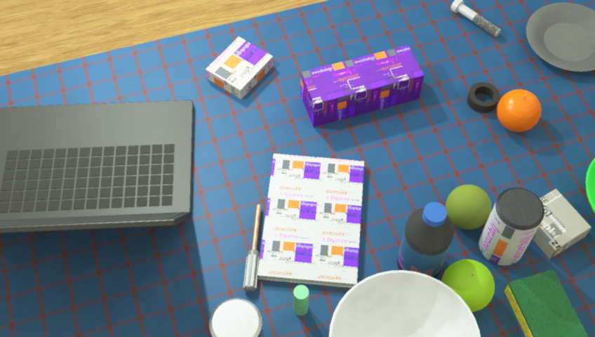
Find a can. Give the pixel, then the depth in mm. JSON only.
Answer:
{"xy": [511, 226], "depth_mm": 1048}

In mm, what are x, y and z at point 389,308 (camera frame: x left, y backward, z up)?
(-129, -1094, -196)

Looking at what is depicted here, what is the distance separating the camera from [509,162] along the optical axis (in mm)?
1242

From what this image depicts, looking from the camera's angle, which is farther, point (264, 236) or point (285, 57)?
point (285, 57)

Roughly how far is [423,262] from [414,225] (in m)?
0.06

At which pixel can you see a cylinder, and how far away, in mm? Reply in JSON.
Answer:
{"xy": [301, 300], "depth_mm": 1057}

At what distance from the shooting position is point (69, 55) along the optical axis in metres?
2.33

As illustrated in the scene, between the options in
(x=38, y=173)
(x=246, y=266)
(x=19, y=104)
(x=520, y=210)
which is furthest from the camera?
(x=19, y=104)

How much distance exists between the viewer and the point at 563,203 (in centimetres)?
116.7

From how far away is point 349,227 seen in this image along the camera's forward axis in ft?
3.81

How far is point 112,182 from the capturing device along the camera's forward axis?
3.957ft

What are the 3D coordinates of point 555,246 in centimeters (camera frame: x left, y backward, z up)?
(-37.3, -112.9, -11.3)

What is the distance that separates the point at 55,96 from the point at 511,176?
759 millimetres

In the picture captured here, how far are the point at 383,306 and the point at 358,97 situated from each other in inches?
13.51

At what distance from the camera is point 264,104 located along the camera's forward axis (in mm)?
1300

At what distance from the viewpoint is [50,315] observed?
110.4 cm

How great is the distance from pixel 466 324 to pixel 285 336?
0.815ft

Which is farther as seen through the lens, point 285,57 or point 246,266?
point 285,57

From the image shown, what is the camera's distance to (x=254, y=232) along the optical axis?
1161mm
